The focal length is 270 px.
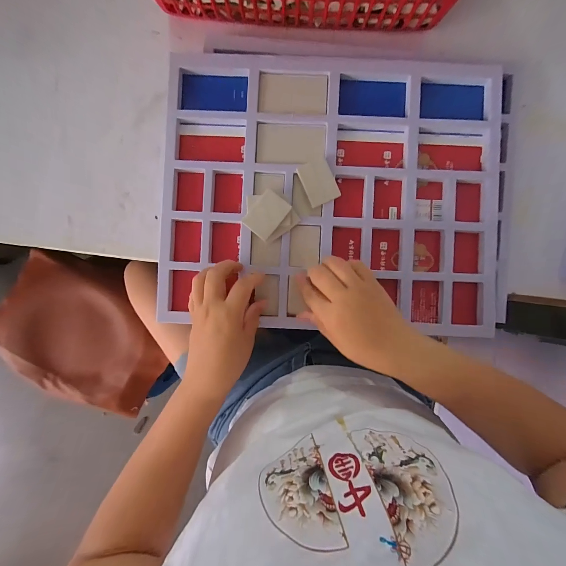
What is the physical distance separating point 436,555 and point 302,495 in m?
0.082

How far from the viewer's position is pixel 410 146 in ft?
1.136

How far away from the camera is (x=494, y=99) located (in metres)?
0.352

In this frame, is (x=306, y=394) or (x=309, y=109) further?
(x=309, y=109)

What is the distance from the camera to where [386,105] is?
0.354m

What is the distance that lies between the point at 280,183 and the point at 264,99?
114mm

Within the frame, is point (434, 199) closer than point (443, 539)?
No

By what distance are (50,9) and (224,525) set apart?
0.680 m

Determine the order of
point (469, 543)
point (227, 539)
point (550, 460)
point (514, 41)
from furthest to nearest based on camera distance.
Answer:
1. point (514, 41)
2. point (550, 460)
3. point (227, 539)
4. point (469, 543)

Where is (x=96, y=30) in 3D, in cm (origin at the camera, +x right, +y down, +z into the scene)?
(-27.8, -37.7, 40.2)

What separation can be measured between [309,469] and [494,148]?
426mm

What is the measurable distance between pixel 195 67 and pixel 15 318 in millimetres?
637

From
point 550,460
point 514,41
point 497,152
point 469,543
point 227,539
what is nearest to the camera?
point 469,543

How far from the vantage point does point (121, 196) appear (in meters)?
0.388

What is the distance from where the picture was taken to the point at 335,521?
17.6cm

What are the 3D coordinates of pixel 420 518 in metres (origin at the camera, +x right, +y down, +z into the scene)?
(0.082, 0.141, 0.162)

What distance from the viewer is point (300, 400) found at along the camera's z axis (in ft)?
1.009

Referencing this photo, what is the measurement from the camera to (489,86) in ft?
1.163

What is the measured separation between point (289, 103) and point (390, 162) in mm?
154

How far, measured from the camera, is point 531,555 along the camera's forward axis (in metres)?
0.148

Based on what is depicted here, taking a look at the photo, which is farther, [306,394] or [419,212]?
[419,212]

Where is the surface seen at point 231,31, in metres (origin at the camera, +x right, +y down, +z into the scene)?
(-0.071, -0.345, 0.370)

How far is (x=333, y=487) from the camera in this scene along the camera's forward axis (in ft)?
0.639
